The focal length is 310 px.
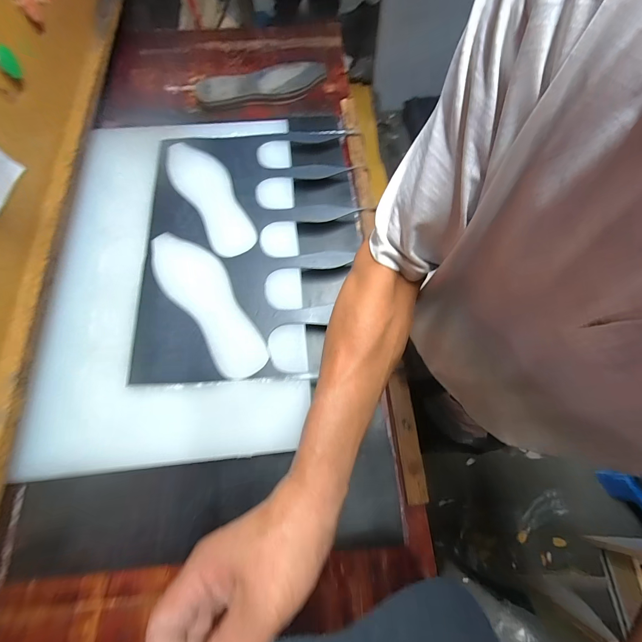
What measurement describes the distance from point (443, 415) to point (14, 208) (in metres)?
0.788

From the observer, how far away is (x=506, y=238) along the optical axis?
0.229 meters

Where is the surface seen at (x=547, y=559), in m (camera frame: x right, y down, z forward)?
(0.840, 0.882, 1.140)

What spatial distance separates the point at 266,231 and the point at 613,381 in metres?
0.534

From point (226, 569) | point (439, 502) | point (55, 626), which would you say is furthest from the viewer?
point (439, 502)

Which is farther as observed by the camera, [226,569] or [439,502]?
[439,502]

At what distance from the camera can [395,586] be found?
43.0 cm

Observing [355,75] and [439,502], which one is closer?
[439,502]

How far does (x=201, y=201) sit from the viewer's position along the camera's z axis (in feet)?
2.036

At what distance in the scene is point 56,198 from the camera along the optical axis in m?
0.543

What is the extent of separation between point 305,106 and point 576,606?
147.9 cm

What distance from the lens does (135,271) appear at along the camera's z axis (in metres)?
0.573

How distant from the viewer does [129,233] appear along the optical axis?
0.611 meters

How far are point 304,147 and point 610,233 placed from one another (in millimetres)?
647

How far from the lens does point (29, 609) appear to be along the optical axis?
15.78 inches

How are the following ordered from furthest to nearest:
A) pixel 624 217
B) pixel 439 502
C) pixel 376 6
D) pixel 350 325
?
pixel 376 6, pixel 439 502, pixel 350 325, pixel 624 217

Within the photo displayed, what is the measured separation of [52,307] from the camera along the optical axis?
48.4cm

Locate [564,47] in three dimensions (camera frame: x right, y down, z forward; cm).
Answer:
(11.9, -13.3, 15.0)

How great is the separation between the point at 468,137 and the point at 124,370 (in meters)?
0.541

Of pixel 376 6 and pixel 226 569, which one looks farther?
pixel 376 6

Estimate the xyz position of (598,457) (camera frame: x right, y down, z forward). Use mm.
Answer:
(277, 137, 308)

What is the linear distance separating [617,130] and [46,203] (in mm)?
728

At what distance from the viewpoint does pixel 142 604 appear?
40.5 centimetres
